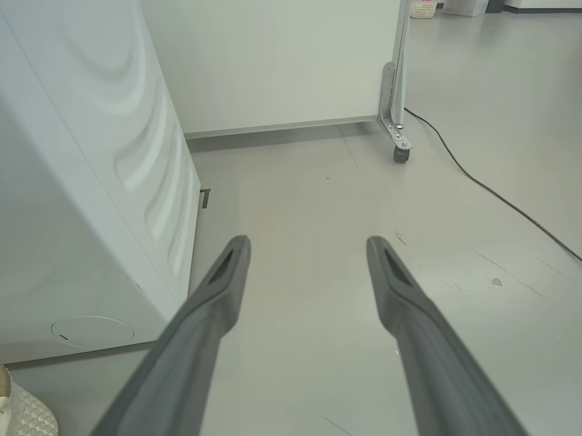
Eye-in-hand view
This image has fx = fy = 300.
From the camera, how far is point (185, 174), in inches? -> 28.4 in
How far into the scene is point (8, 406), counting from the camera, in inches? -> 12.8 in
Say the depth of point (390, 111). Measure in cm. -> 101.0 cm
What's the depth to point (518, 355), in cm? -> 46.9 cm
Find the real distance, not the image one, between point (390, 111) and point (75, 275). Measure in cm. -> 97.4 cm
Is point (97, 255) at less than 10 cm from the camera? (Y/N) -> N
